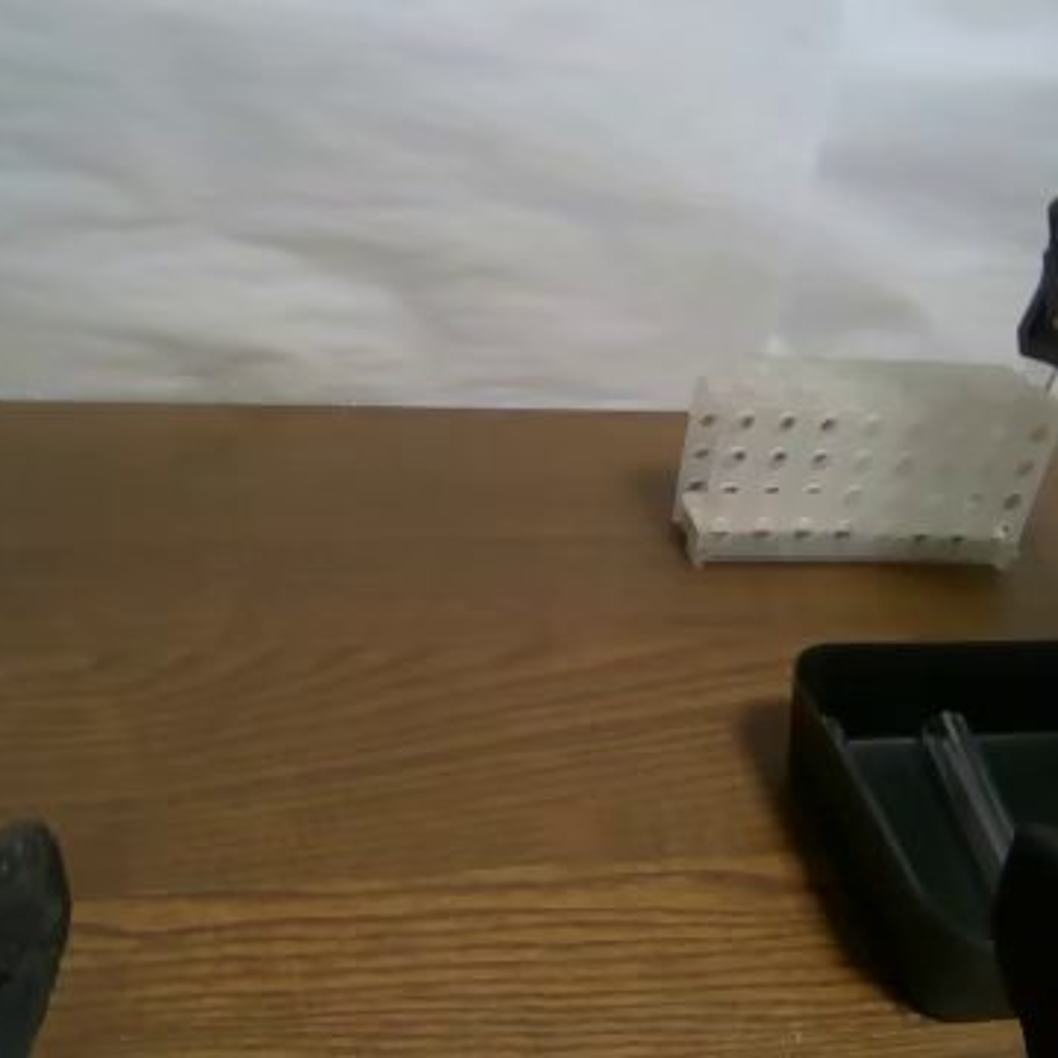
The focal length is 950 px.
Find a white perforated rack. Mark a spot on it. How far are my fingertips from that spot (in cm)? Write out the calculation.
Where the fingertips would meet: at (527, 883), depth ≈ 9.7 cm
White perforated rack: at (868, 459), depth ≈ 48.2 cm
Forward = object depth - fingertip depth = 48.2 - 9.7 = 38.5 cm
Right of the fingertips ≈ 17.3 cm
Down from the fingertips ≈ -7.3 cm
Total distance = √(forward² + right² + down²) = √(38.5² + 17.3² + (-7.3)²) = 42.8 cm
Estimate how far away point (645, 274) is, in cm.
61.3
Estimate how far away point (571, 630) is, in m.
0.43
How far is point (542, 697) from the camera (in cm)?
39.0
